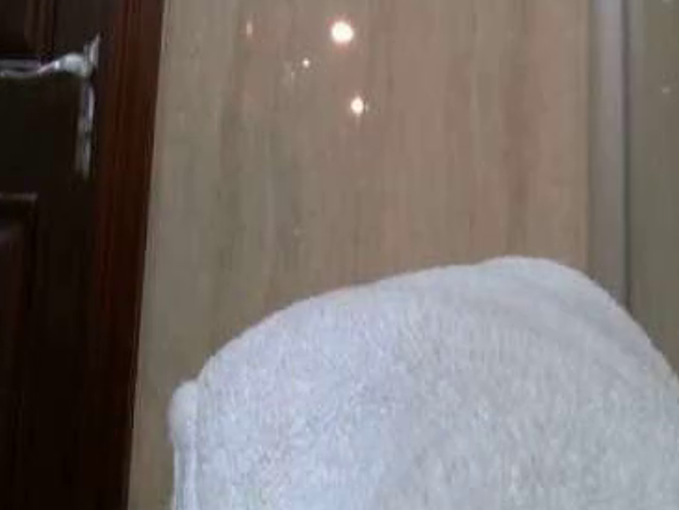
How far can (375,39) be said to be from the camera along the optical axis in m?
0.674

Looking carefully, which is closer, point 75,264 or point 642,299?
point 642,299

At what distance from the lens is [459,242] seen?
64.0cm

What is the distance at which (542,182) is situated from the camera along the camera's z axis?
0.638m

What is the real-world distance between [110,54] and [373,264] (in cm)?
34.8

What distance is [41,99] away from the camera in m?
0.804

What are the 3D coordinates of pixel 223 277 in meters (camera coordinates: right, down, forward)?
(-0.123, 0.017, 0.662)

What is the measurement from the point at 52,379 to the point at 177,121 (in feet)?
0.971

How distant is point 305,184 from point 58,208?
13.41 inches

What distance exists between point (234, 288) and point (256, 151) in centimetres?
11.6

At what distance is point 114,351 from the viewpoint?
0.658m

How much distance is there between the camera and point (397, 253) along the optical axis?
64.6 centimetres

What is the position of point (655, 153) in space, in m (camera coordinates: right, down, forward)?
(0.340, -0.082, 0.617)

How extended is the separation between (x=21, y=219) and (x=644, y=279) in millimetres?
741

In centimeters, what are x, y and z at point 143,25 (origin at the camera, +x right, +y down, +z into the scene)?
(-21.8, -19.5, 68.9)

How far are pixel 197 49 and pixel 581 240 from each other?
455 millimetres

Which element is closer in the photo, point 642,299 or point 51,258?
point 642,299

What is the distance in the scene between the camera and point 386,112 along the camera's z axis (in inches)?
26.12

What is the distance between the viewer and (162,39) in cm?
69.8

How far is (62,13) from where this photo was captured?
81.3 centimetres
